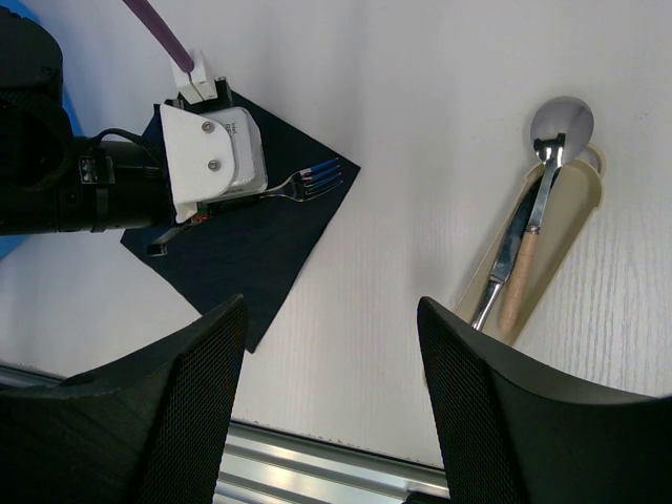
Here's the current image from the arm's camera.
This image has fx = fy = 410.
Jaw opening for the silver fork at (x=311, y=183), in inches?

1.0 inches

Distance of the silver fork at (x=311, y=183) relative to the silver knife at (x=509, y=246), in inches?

6.6 inches

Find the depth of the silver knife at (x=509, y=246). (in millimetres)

291 millimetres

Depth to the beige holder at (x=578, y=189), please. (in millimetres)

280 millimetres

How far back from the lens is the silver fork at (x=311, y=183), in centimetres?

35.4 centimetres

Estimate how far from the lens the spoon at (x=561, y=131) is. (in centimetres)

27.8 centimetres

